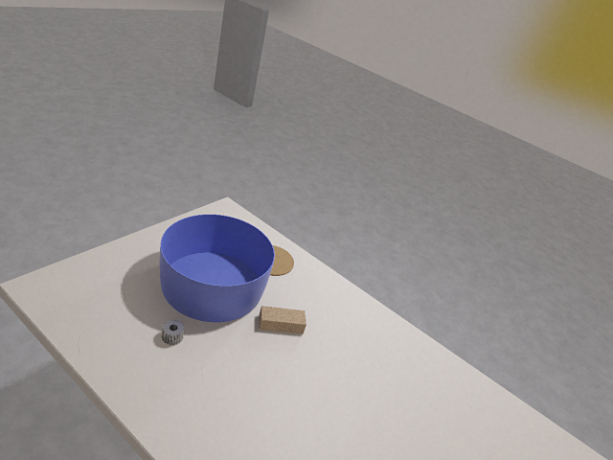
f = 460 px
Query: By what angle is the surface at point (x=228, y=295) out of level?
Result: Approximately 89 deg.
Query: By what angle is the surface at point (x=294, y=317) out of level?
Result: Approximately 0 deg.
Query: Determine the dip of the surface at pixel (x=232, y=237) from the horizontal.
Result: Approximately 86 deg.
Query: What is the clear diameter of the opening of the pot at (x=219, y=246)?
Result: Approximately 200 mm.
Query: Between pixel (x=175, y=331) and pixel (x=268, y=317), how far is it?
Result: Approximately 161 mm.
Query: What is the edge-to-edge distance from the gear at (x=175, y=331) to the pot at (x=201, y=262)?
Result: Approximately 31 mm.
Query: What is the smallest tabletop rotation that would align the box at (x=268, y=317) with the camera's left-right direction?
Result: Approximately 5 deg.
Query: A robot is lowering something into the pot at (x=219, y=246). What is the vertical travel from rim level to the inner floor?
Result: Approximately 92 mm.
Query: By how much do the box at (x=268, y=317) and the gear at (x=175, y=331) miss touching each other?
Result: Approximately 132 mm.
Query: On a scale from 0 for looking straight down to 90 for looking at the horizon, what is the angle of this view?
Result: Approximately 56 deg.
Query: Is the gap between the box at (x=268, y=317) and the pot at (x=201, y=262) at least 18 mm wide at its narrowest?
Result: No.
